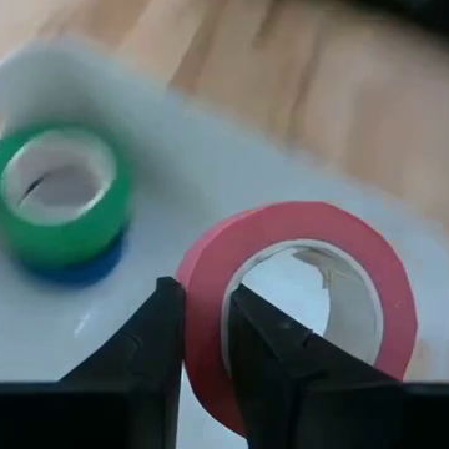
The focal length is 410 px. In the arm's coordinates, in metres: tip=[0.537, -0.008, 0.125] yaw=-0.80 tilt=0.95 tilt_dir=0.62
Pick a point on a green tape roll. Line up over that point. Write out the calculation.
Green tape roll: pixel (56, 232)
Going straight down, the gripper lands at: (204, 299)
Offset right in the picture ≈ -0.047 m
Offset up in the picture ≈ 0.052 m
Picture right, in the arm's axes = (cos(yaw), sin(yaw)) = (cos(-0.80), sin(-0.80)) = (0.697, -0.717)
Picture up, in the arm's axes = (-sin(yaw), cos(yaw)) = (0.717, 0.697)
Move = offset right * picture right + offset up * picture up = -0.047 * (0.697, -0.717) + 0.052 * (0.717, 0.697) = (0.005, 0.070) m
New position = tip + move = (0.537, -0.008) + (0.005, 0.070) = (0.542, 0.062) m
Distance to move = sqrt(0.005^2 + 0.070^2) = 0.070 m
Lined up to begin with (within 0.02 m)? 0.070 >= 0.02, so no
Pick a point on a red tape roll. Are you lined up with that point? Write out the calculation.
Red tape roll: pixel (292, 220)
Going straight down, the gripper lands at: (204, 299)
Offset right in the picture ≈ 0.019 m
Offset up in the picture ≈ 0.015 m
Picture right, in the arm's axes = (cos(yaw), sin(yaw)) = (cos(-0.80), sin(-0.80)) = (0.697, -0.717)
Picture up, in the arm's axes = (-sin(yaw), cos(yaw)) = (0.717, 0.697)
Move = offset right * picture right + offset up * picture up = 0.019 * (0.697, -0.717) + 0.015 * (0.717, 0.697) = (0.024, -0.003) m
New position = tip + move = (0.537, -0.008) + (0.024, -0.003) = (0.561, -0.011) m
Distance to move = sqrt(0.024^2 + (-0.003)^2) = 0.024 m
Lined up (within 0.02 m)? 0.024 >= 0.02, so no
